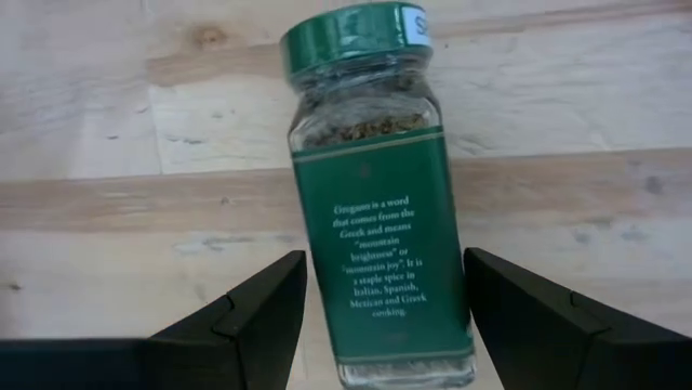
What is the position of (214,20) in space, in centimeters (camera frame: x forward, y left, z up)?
(15.0, 5.8, 7.7)

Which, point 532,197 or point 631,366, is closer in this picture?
point 631,366

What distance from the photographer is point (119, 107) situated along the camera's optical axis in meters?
0.167

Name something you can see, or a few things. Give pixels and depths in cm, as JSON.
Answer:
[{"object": "green oregano jar", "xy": [377, 195], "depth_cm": 9.3}]

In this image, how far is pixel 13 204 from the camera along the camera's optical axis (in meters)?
0.192

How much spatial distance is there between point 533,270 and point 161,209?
170mm

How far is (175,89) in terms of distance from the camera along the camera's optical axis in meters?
0.159

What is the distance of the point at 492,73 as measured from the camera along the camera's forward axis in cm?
12.9

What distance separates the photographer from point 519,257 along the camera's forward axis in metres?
0.138

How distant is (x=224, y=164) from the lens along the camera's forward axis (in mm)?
160

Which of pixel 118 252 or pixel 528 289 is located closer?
pixel 528 289

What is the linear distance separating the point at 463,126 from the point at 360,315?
8.1 cm

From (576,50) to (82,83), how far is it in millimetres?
216

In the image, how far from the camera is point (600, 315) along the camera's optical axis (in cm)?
6.3

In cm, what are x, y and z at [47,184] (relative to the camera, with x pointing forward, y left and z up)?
(18.5, 16.1, 0.7)

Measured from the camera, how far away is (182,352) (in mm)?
43

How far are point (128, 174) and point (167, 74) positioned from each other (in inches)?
2.13

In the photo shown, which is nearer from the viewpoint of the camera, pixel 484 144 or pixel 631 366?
pixel 631 366
